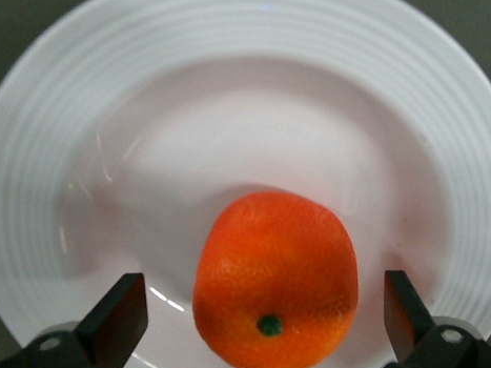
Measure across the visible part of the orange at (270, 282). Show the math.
Real size ~ 6.1 cm
Edge pixels: (197, 270), (357, 297)
Size in the image = sqrt((357 - 197)**2 + (297 - 270)**2) = 162 px
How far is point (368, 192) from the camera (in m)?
0.18
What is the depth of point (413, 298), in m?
0.13
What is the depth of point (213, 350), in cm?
14.7
